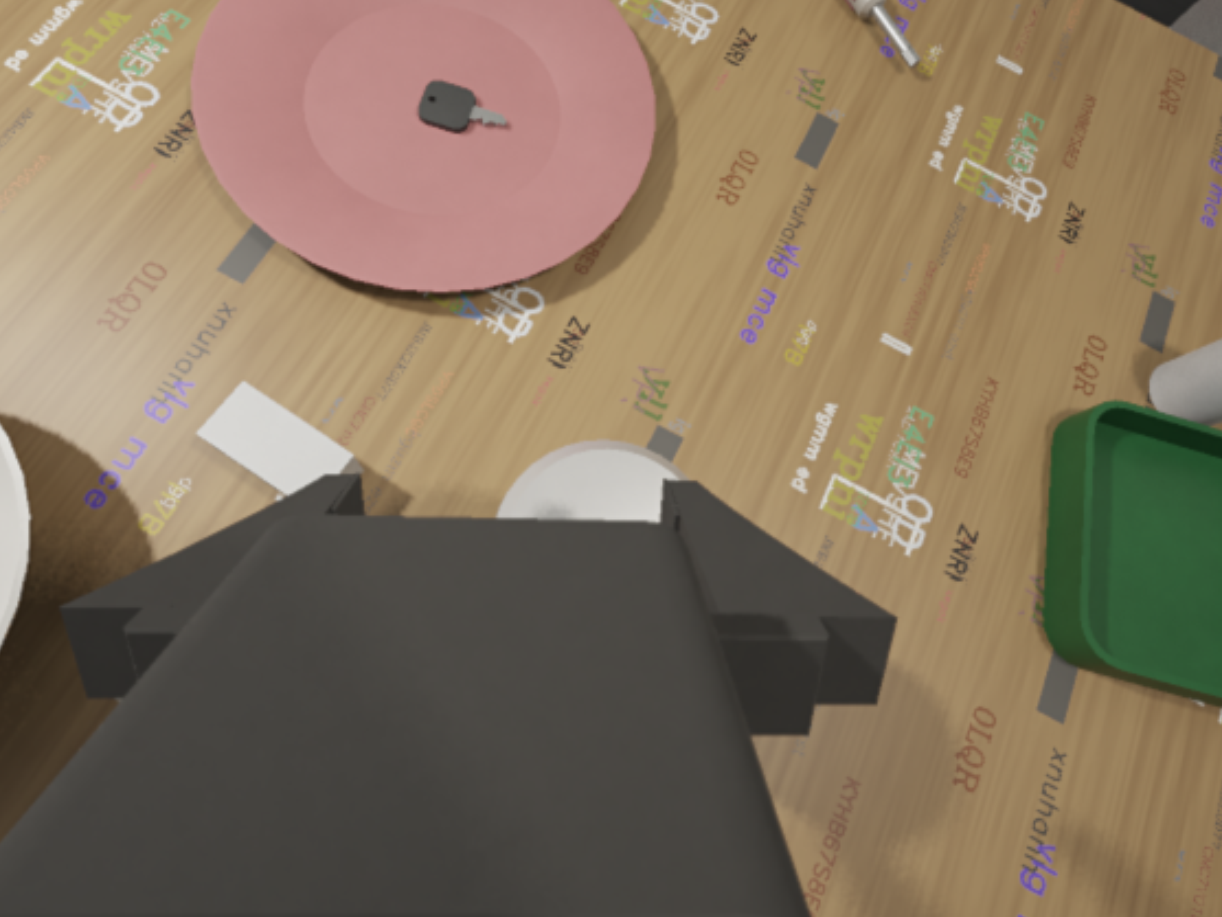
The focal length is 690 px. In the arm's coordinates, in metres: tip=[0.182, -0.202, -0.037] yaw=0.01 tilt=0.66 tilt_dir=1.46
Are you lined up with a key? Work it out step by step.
Key: at (455, 108)
Spot straight below the gripper: (506, 532)
Gap right in the image ≈ -0.033 m
Gap up in the image ≈ 0.238 m
Image right, in the arm's axes = (cos(yaw), sin(yaw)) = (cos(0.01), sin(0.01)) = (1.000, 0.010)
Image up, in the arm's axes = (-sin(yaw), cos(yaw)) = (-0.010, 1.000)
Move = gap right * image right + gap up * image up = -0.033 * (1.000, 0.010) + 0.238 * (-0.010, 1.000) = (-0.035, 0.238) m
New position = tip + move = (0.182, -0.202) + (-0.035, 0.238) = (0.147, 0.036) m
Length of the move = sqrt((-0.035)^2 + 0.238^2) = 0.241 m
Lined up (within 0.02 m)? 0.241 >= 0.02, so no
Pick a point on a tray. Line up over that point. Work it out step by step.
Tray: at (1166, 556)
Spot straight below the gripper: (506, 532)
Gap right in the image ≈ 0.334 m
Gap up in the image ≈ 0.020 m (measured in the arm's xy plane; from this camera angle, the point appears below the landing spot)
Image right, in the arm's axes = (cos(yaw), sin(yaw)) = (cos(0.01), sin(0.01)) = (1.000, 0.010)
Image up, in the arm's axes = (-sin(yaw), cos(yaw)) = (-0.010, 1.000)
Move = gap right * image right + gap up * image up = 0.334 * (1.000, 0.010) + 0.020 * (-0.010, 1.000) = (0.334, 0.023) m
New position = tip + move = (0.182, -0.202) + (0.334, 0.023) = (0.516, -0.179) m
Length of the move = sqrt(0.334^2 + 0.023^2) = 0.335 m
Lined up before the move (within 0.02 m)? 0.335 >= 0.02, so no
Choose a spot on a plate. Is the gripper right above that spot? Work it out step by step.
Plate: at (358, 77)
Spot straight below the gripper: (506, 532)
Gap right in the image ≈ -0.083 m
Gap up in the image ≈ 0.255 m
Image right, in the arm's axes = (cos(yaw), sin(yaw)) = (cos(0.01), sin(0.01)) = (1.000, 0.010)
Image up, in the arm's axes = (-sin(yaw), cos(yaw)) = (-0.010, 1.000)
Move = gap right * image right + gap up * image up = -0.083 * (1.000, 0.010) + 0.255 * (-0.010, 1.000) = (-0.086, 0.254) m
New position = tip + move = (0.182, -0.202) + (-0.086, 0.254) = (0.096, 0.052) m
Length of the move = sqrt((-0.086)^2 + 0.254^2) = 0.268 m
Lined up (within 0.02 m)? 0.268 >= 0.02, so no
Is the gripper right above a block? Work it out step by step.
Block: at (273, 442)
Spot straight below the gripper: (506, 532)
Gap right in the image ≈ -0.095 m
Gap up in the image ≈ 0.050 m
Image right, in the arm's axes = (cos(yaw), sin(yaw)) = (cos(0.01), sin(0.01)) = (1.000, 0.010)
Image up, in the arm's axes = (-sin(yaw), cos(yaw)) = (-0.010, 1.000)
Move = gap right * image right + gap up * image up = -0.095 * (1.000, 0.010) + 0.050 * (-0.010, 1.000) = (-0.096, 0.049) m
New position = tip + move = (0.182, -0.202) + (-0.096, 0.049) = (0.086, -0.153) m
Length of the move = sqrt((-0.096)^2 + 0.049^2) = 0.108 m
Lined up (within 0.02 m)? 0.108 >= 0.02, so no
